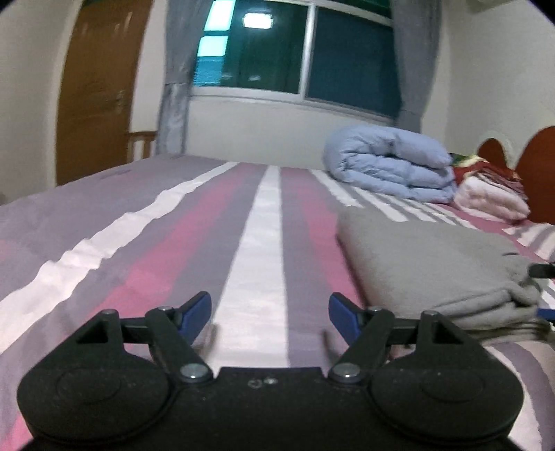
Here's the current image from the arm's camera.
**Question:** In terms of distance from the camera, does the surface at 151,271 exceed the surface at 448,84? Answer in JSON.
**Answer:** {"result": false}

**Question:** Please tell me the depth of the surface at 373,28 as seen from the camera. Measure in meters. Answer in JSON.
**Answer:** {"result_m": 1.39}

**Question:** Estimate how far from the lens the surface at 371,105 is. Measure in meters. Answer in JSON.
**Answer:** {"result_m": 1.64}

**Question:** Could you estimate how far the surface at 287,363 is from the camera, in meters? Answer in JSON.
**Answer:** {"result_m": 0.15}

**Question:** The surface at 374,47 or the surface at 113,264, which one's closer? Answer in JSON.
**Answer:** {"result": "surface at 113,264"}

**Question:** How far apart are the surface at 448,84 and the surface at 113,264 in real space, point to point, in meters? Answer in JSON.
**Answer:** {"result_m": 2.39}

